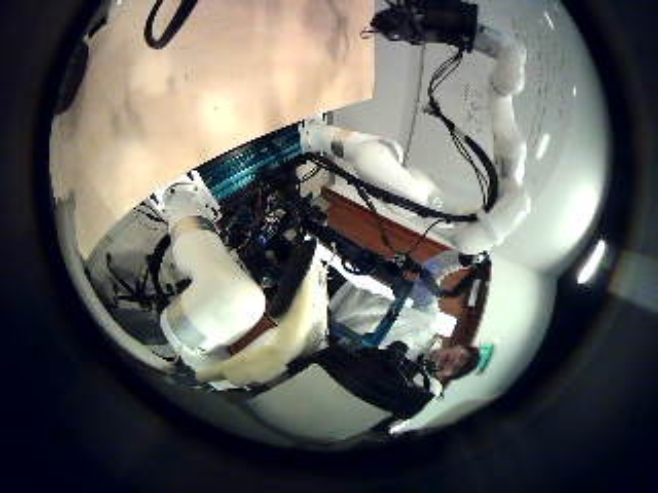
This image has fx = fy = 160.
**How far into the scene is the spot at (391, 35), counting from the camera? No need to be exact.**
0.28 metres

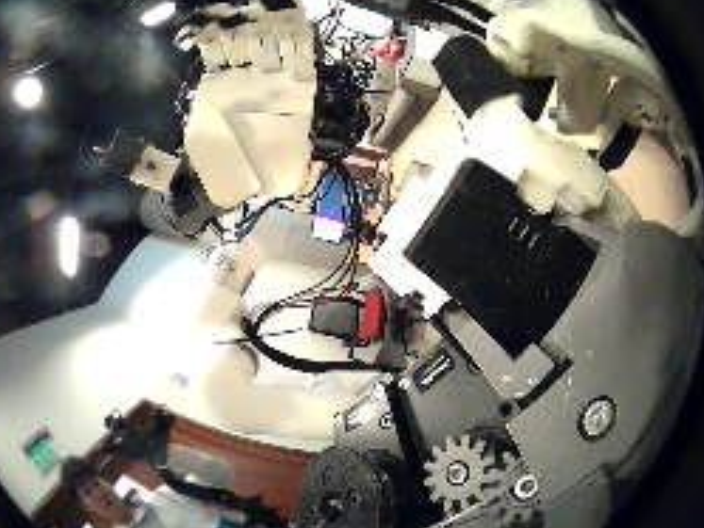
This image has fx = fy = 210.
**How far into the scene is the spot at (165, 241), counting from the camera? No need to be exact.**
1.99 metres

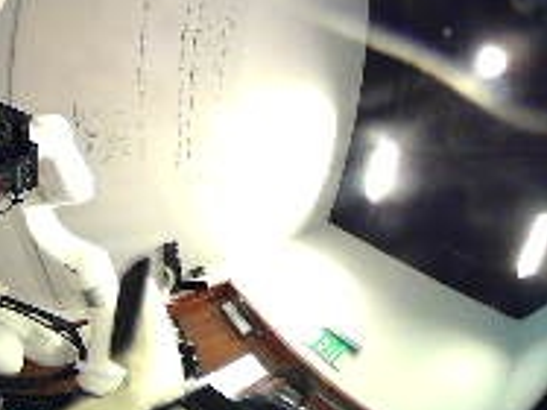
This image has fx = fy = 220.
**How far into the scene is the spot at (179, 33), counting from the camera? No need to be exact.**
0.83 metres

